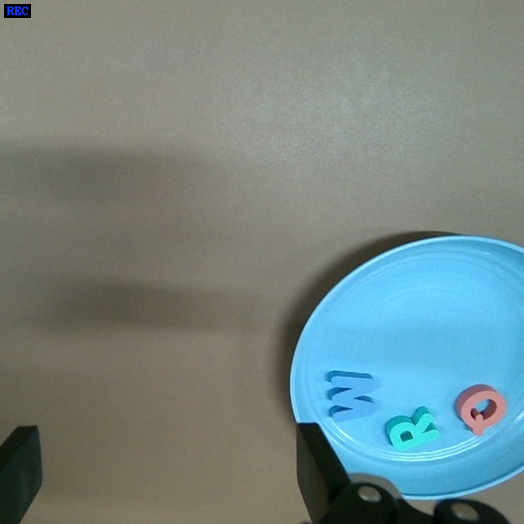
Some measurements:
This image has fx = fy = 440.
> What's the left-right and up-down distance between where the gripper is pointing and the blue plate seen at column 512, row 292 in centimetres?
Right by 22.1 centimetres, then up by 3.1 centimetres
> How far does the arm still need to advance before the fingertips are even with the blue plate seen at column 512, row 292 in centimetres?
12.6 centimetres
